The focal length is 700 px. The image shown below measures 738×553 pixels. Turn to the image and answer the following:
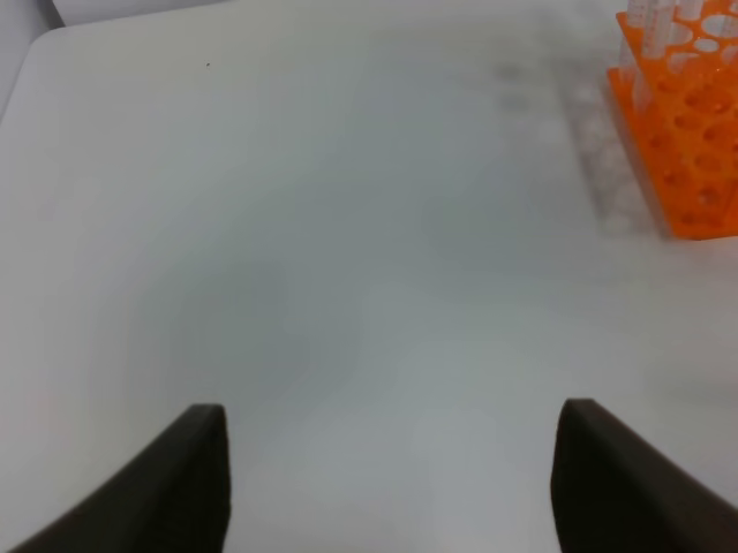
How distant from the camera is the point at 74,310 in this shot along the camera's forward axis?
1.237 ft

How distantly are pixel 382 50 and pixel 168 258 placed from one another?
0.227m

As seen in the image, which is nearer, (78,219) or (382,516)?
(382,516)

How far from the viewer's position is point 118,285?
15.19 inches

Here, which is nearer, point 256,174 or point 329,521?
point 329,521

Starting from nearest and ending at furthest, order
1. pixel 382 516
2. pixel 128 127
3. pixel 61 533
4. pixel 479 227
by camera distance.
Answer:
pixel 61 533, pixel 382 516, pixel 479 227, pixel 128 127

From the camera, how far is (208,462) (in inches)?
4.23

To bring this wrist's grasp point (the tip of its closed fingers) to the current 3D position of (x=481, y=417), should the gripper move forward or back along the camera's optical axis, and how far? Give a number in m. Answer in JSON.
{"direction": "forward", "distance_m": 0.191}

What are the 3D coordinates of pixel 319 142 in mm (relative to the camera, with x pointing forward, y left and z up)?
(449, 35, 88)

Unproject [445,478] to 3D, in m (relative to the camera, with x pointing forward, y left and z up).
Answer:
(0.298, -0.030, -0.085)

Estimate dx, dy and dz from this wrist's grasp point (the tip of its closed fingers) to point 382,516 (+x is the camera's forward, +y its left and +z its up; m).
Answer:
(0.166, 0.000, -0.068)

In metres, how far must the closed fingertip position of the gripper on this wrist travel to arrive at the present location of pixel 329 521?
0.183

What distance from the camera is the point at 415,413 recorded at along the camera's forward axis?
0.319 meters

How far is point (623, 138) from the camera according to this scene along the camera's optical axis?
1.395ft

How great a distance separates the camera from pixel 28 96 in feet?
1.679

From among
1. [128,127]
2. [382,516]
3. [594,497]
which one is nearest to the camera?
[594,497]

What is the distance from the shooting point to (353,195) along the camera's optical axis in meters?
0.415

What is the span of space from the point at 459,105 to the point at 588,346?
7.84 inches

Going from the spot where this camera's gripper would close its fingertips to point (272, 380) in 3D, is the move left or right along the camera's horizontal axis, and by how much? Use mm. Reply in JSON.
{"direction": "left", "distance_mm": 53}

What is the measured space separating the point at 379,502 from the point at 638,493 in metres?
0.216

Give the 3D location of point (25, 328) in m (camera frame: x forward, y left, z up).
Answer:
(0.372, 0.184, -0.026)

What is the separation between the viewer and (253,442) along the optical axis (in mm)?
317

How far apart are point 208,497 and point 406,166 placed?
338mm

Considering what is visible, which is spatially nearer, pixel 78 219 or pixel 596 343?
pixel 596 343

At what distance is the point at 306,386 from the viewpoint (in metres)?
0.334

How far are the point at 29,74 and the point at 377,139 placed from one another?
11.10 inches

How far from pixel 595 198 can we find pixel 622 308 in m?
0.077
